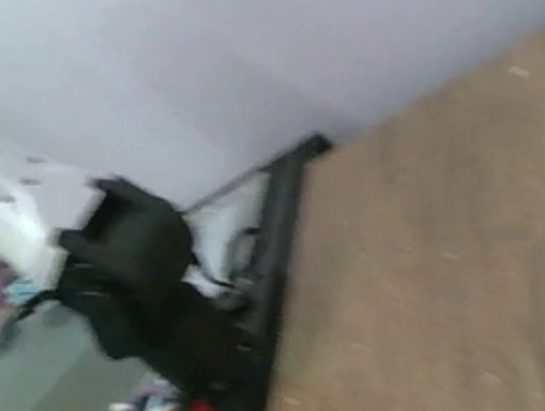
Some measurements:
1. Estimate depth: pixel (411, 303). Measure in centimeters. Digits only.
47.3
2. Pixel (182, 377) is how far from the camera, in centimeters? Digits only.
50.3
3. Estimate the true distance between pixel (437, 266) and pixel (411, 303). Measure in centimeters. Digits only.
3.0
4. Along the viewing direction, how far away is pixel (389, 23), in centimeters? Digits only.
71.0
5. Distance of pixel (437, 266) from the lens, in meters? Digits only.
0.484
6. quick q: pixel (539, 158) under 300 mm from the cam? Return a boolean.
false
